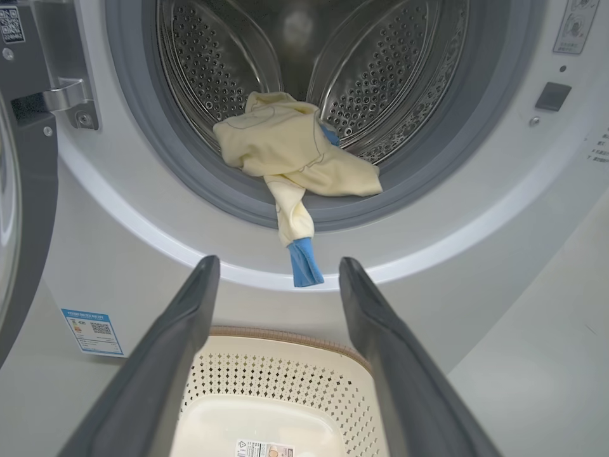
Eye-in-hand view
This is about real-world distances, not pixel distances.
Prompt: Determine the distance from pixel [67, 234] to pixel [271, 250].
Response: The estimated distance from pixel [271, 250] to pixel [67, 234] is 21.9cm.

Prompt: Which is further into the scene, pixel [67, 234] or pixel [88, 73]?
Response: Between pixel [67, 234] and pixel [88, 73], the one lying at greater depth is pixel [67, 234].

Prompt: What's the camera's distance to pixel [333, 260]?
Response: From the viewpoint of this photo, pixel [333, 260] is 37.3cm away.

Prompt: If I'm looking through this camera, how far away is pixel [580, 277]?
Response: The distance between the lens and pixel [580, 277] is 89.8cm.

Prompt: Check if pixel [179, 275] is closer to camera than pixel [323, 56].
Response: yes

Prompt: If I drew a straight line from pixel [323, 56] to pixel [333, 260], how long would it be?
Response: Measured point to point, pixel [323, 56] and pixel [333, 260] are 38.9cm apart.

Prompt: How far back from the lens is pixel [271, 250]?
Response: In this image, the depth of pixel [271, 250] is roughly 35.9cm.

